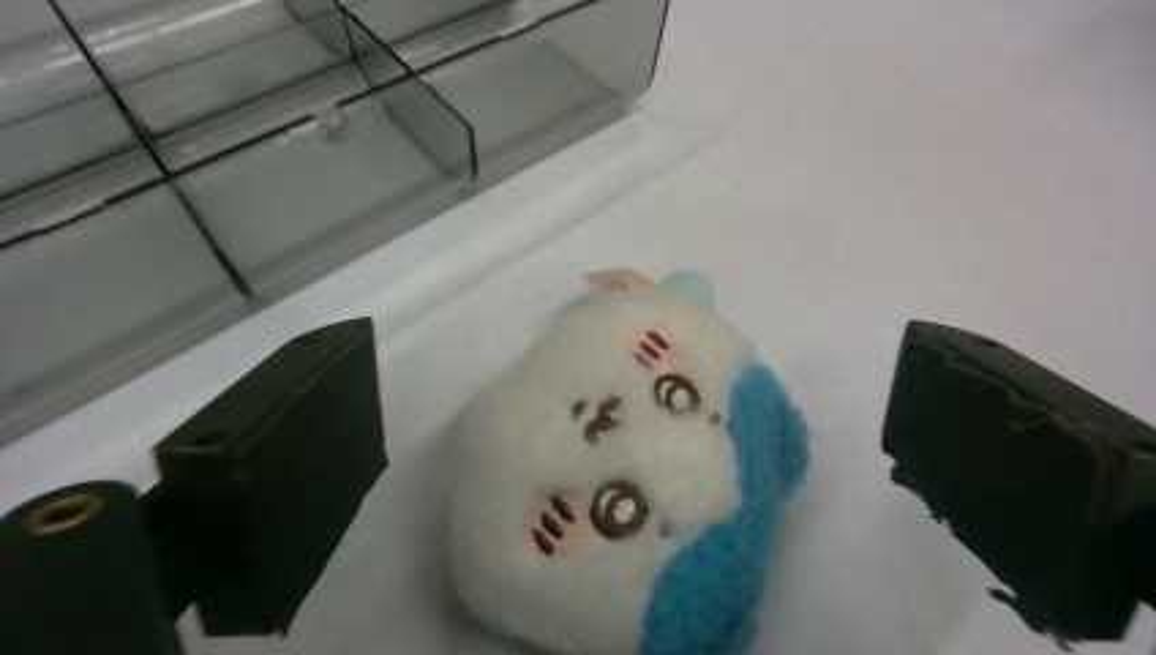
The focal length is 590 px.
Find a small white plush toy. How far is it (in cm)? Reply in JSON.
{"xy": [620, 478], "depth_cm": 8.7}
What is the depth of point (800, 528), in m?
0.118
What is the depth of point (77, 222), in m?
0.092
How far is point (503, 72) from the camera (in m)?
0.129
